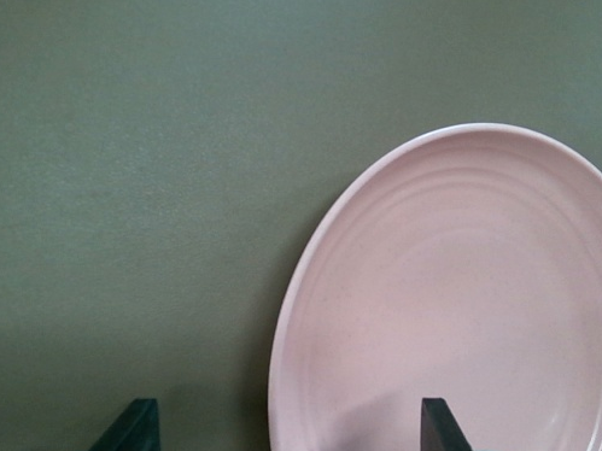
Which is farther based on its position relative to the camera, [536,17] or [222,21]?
[536,17]

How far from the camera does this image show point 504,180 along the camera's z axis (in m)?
0.204

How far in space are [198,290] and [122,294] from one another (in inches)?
0.97

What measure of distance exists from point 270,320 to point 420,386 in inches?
2.73

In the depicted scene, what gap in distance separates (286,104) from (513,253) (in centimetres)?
12.2

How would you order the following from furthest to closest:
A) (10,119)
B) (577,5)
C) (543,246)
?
(577,5) > (543,246) > (10,119)

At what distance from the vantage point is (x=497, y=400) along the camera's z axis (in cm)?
20.0

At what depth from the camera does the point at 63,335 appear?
5.88 inches

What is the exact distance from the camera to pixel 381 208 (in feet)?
0.602

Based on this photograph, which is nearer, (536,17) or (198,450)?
(198,450)

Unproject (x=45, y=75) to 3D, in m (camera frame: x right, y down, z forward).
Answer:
(-0.083, -0.049, 0.156)

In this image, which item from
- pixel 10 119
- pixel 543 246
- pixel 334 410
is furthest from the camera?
pixel 543 246

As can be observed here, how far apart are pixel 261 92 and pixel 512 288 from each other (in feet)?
0.460

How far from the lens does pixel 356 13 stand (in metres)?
0.198

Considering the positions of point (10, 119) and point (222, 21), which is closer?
point (10, 119)

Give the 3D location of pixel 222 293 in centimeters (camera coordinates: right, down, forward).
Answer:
(-2.8, 2.4, 16.7)

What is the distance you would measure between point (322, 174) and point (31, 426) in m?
0.129

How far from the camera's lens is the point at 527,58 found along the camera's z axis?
229 mm

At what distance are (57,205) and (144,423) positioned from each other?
74 millimetres

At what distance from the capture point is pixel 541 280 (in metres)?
0.214

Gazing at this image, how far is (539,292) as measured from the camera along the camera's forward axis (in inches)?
8.42

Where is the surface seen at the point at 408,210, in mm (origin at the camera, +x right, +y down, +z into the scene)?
(44, -6, 190)

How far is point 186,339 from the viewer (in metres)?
0.161
